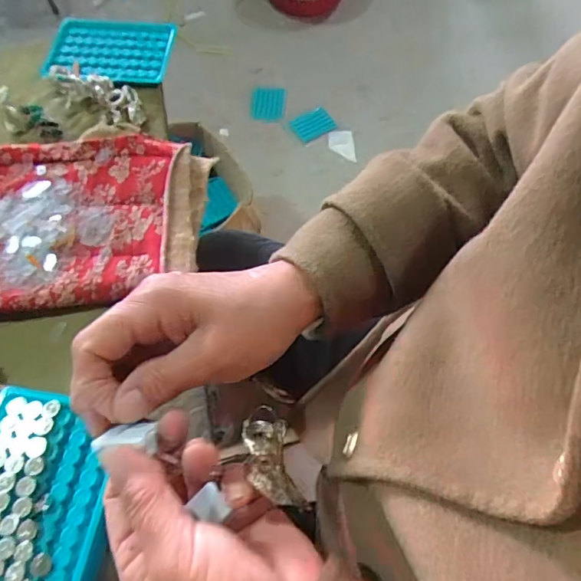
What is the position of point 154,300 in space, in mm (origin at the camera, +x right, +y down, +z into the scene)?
(-66, 5, 231)

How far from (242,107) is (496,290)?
1377 millimetres

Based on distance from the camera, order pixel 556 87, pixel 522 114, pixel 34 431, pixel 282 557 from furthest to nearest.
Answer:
pixel 34 431 → pixel 522 114 → pixel 556 87 → pixel 282 557

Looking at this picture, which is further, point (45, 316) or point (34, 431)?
point (45, 316)

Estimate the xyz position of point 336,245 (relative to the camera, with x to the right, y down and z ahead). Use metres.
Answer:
(0.026, -0.025, 0.268)

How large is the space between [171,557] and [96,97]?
42.6 centimetres

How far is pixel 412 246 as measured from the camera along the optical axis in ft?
0.913

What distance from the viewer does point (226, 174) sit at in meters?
1.033

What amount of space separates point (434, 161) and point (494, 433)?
0.569 ft

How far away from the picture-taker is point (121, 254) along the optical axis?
1.293 ft

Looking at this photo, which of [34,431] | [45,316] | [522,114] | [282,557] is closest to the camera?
[282,557]

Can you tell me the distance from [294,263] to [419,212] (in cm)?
8.1

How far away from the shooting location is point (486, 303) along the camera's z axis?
0.209 metres

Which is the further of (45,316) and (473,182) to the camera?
(45,316)

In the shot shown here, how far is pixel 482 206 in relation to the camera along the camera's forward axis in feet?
0.950

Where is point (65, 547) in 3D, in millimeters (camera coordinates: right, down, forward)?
(-137, 157, 291)

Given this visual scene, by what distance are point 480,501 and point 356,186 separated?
0.583 ft

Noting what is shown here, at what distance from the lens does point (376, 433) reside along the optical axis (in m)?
0.225

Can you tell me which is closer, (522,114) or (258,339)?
(258,339)

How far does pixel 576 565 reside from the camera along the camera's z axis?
0.164 metres

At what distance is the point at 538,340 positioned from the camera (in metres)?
0.182

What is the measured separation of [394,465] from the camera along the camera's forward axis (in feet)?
0.688

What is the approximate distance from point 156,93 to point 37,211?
7.05 inches
